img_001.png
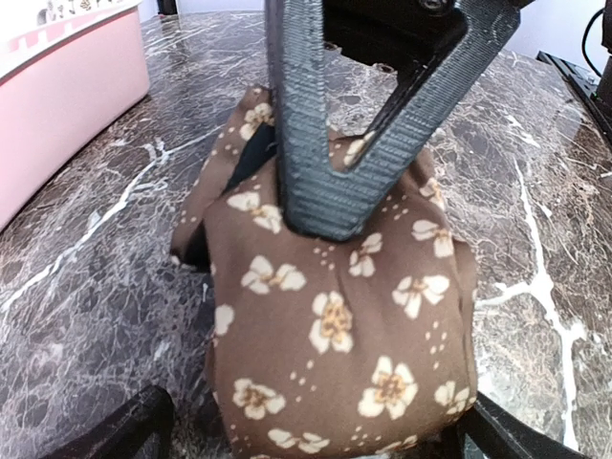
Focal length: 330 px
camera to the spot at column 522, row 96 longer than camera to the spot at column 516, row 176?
yep

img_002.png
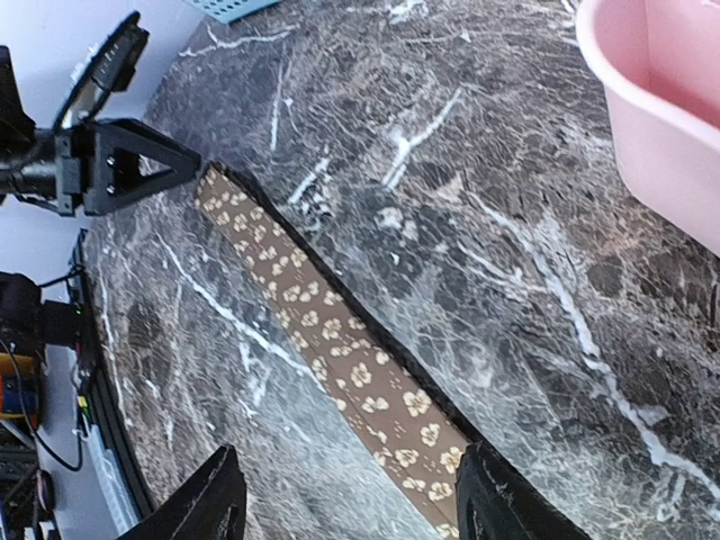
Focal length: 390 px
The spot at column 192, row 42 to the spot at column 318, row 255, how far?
My estimate is 0.441 m.

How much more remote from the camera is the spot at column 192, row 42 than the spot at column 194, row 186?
by 0.118 m

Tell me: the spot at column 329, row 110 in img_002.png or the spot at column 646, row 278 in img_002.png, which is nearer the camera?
The spot at column 646, row 278 in img_002.png, by the look of it.

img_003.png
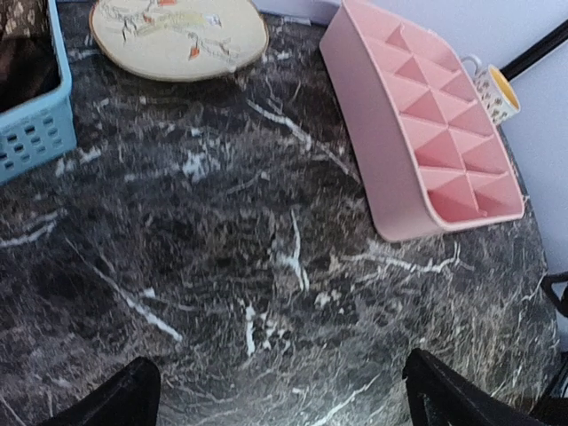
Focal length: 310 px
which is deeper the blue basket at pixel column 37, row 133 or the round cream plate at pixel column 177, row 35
the round cream plate

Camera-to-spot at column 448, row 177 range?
It's about 0.303 m away.

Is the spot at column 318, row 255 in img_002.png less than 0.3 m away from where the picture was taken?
yep

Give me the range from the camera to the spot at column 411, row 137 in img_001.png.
Maybe 0.066 m.

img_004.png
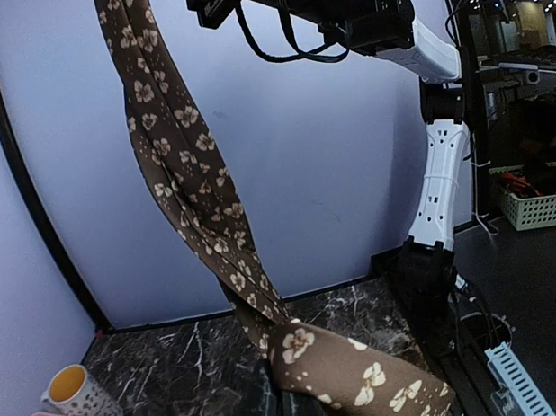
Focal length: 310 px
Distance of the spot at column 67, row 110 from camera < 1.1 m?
yep

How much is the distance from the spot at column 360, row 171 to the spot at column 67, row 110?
My estimate is 0.625 m.

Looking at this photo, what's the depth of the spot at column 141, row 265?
Close to 0.666 m.

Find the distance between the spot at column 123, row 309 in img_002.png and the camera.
It's 0.384 m away.

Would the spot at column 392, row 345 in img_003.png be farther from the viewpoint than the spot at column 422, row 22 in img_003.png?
nope

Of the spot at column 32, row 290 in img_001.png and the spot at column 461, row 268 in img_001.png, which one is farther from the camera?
That's the spot at column 32, row 290 in img_001.png.

